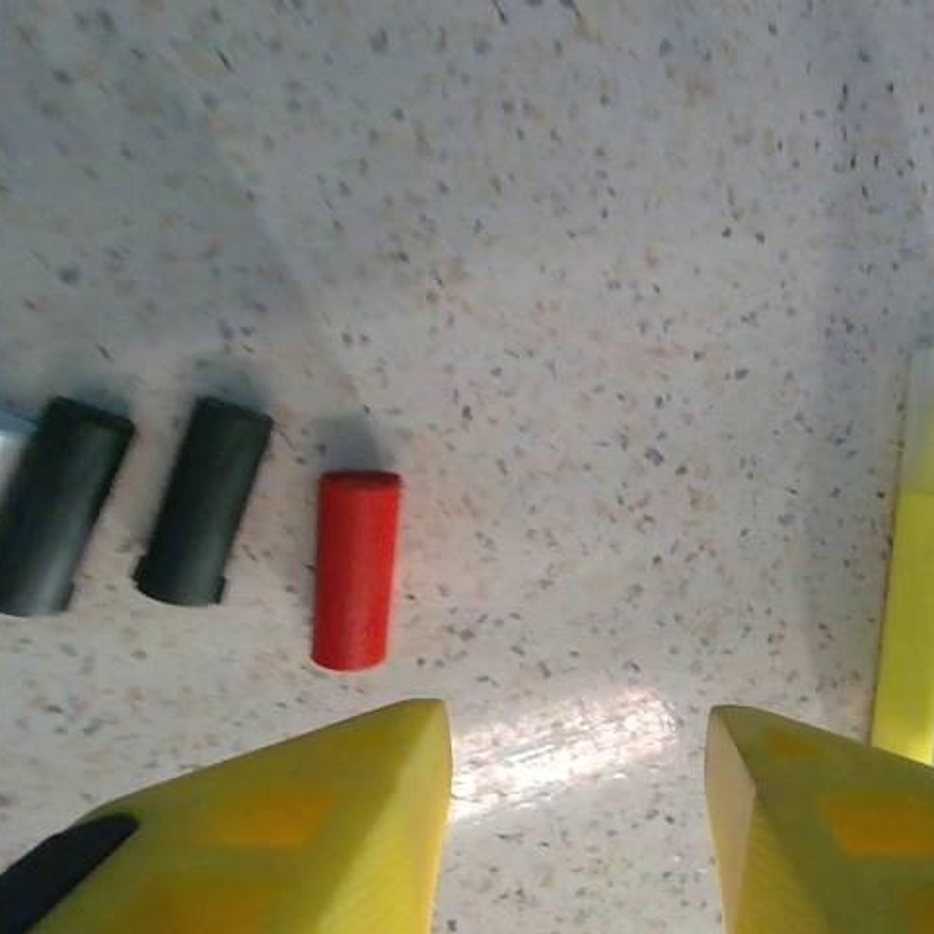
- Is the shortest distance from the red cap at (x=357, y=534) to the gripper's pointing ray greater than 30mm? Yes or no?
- Yes
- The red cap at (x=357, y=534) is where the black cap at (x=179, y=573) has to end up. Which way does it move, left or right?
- Right
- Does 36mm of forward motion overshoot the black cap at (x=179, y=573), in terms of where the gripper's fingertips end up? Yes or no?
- No
